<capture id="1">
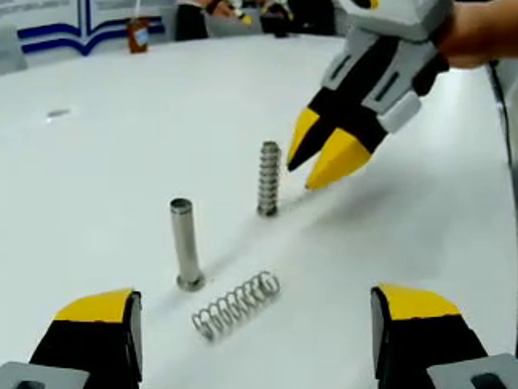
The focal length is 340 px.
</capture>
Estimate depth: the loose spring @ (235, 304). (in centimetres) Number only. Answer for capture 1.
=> 18.7
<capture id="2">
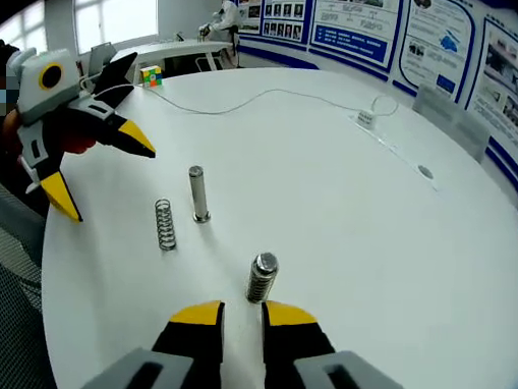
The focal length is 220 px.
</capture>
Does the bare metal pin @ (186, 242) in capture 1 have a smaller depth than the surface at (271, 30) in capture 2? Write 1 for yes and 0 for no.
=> 1
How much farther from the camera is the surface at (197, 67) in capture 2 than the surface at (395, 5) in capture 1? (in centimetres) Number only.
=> 186.4
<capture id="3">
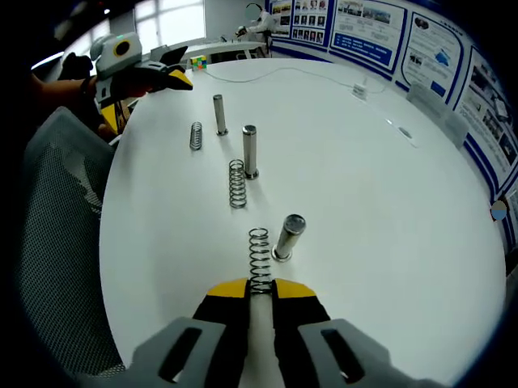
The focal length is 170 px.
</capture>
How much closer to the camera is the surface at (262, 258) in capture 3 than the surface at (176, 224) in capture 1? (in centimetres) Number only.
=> 4.1
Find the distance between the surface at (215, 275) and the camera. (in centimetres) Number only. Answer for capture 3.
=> 12.3
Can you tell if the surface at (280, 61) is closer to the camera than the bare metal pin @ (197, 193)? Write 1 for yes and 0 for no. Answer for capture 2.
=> 0
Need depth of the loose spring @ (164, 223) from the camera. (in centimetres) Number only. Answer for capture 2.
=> 18.4
